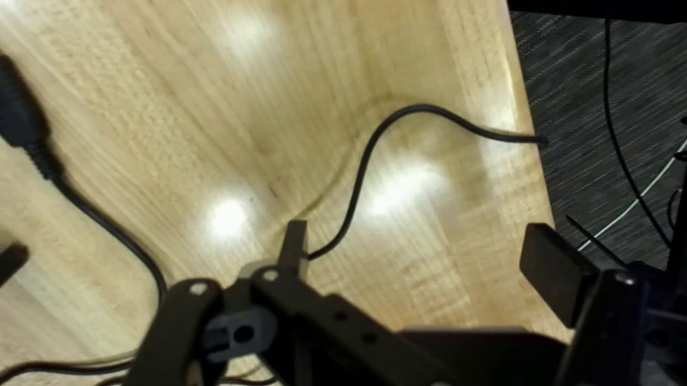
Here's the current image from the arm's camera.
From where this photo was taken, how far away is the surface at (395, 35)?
0.146 metres

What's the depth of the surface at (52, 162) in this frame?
0.152 metres

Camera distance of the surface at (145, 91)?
0.146 metres

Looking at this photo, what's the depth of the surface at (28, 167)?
0.155 metres

